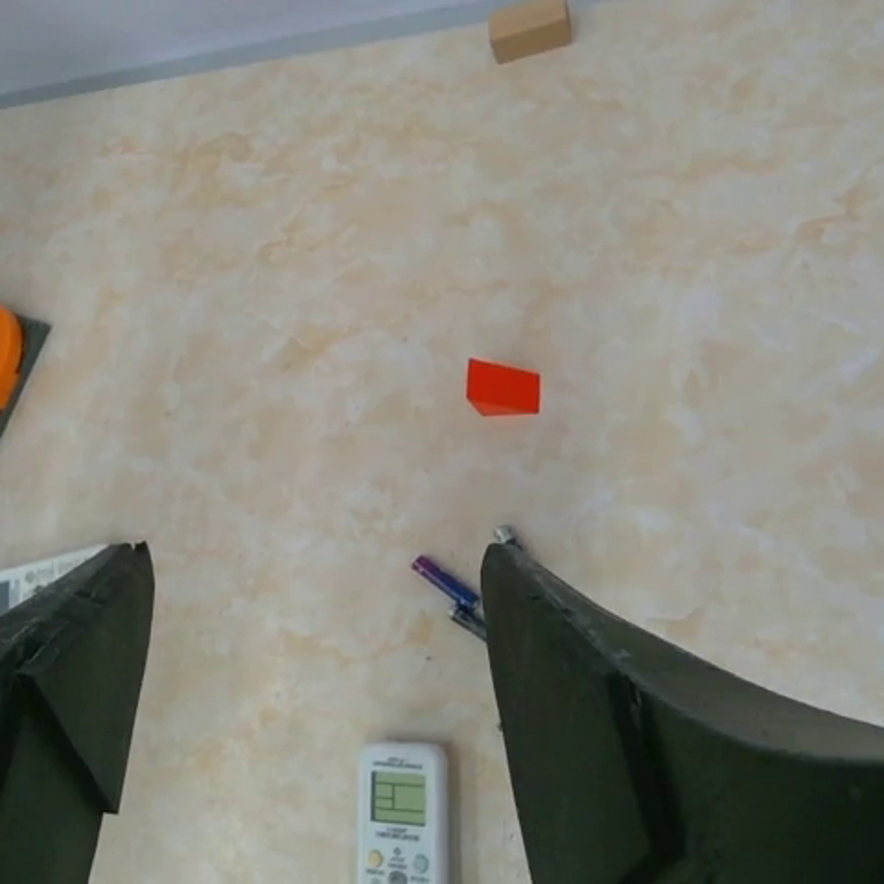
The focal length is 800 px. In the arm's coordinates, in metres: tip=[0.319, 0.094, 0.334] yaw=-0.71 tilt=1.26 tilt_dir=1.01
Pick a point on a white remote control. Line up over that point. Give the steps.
White remote control: at (404, 809)
Spot straight below the gripper: (575, 677)
Gap right in the image ≈ -0.093 m
Gap up in the image ≈ -0.065 m
Image right, in the arm's axes = (cos(yaw), sin(yaw)) = (cos(-0.71), sin(-0.71)) = (0.758, -0.652)
Image up, in the arm's axes = (-sin(yaw), cos(yaw)) = (0.652, 0.758)
Move = gap right · image right + gap up · image up = -0.093 · (0.758, -0.652) + (-0.065) · (0.652, 0.758) = (-0.113, 0.011) m
New position = tip + move = (0.319, 0.094) + (-0.113, 0.011) = (0.206, 0.105) m
Distance to move = √((-0.113)² + 0.011²) = 0.114 m
Already lined up (within 0.02 m)? 0.114 ≥ 0.02, so no
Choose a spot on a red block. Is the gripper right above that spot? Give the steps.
Red block: at (501, 387)
Spot straight below the gripper: (575, 677)
Gap right in the image ≈ -0.023 m
Gap up in the image ≈ 0.163 m
Image right, in the arm's axes = (cos(yaw), sin(yaw)) = (cos(-0.71), sin(-0.71)) = (0.758, -0.652)
Image up, in the arm's axes = (-sin(yaw), cos(yaw)) = (0.652, 0.758)
Move = gap right · image right + gap up · image up = -0.023 · (0.758, -0.652) + 0.163 · (0.652, 0.758) = (0.089, 0.139) m
New position = tip + move = (0.319, 0.094) + (0.089, 0.139) = (0.408, 0.233) m
Distance to move = √(0.089² + 0.139²) = 0.165 m
Lined up (within 0.02 m)? 0.165 ≥ 0.02, so no
